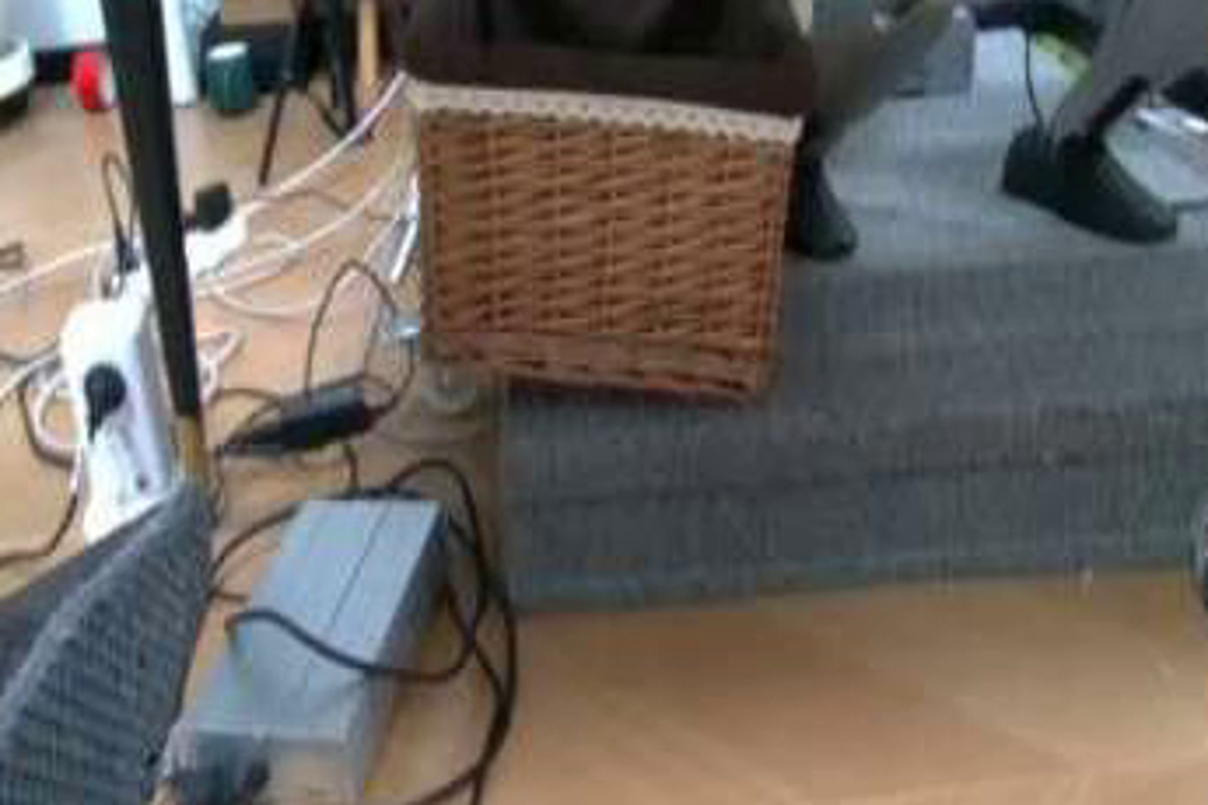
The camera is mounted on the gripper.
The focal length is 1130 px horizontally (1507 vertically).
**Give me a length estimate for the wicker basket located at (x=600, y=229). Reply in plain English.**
Looks like 275 millimetres.

